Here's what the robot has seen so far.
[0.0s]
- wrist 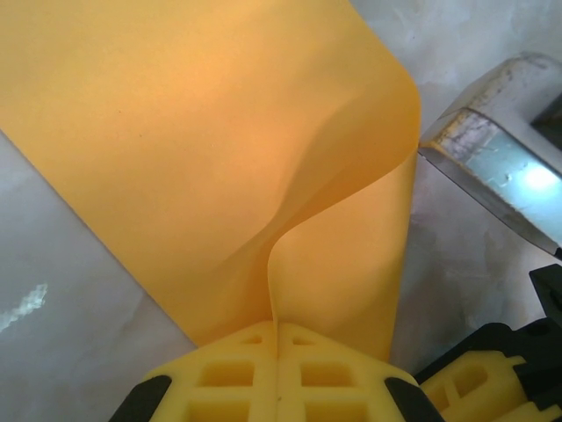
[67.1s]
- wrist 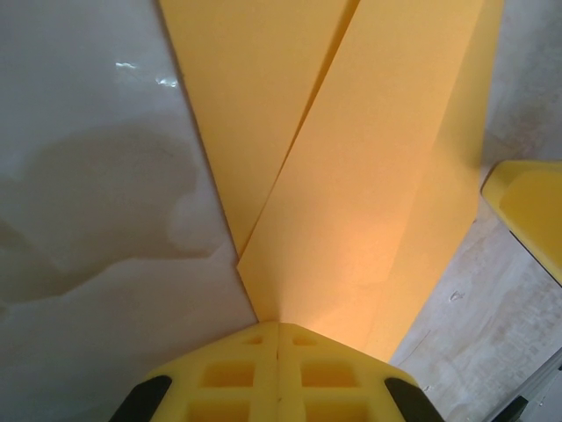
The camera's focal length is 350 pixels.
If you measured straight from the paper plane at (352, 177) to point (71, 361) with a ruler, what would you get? Around 0.072 metres.
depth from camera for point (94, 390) Roughly 0.070 metres.
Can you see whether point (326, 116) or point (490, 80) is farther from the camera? It would be point (490, 80).
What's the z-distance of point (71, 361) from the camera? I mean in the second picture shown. Looks like 0.064 metres.
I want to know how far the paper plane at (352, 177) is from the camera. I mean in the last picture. Roughly 0.087 metres from the viewpoint.
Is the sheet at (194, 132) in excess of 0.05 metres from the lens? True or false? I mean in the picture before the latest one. True
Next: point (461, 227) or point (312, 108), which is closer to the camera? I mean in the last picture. That's point (312, 108).
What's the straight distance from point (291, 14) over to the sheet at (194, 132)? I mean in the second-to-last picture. Estimated: 0.047 metres.
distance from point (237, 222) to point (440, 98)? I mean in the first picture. Straight line: 0.089 metres.
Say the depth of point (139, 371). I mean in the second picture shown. Point (139, 371) sits about 0.075 metres away.
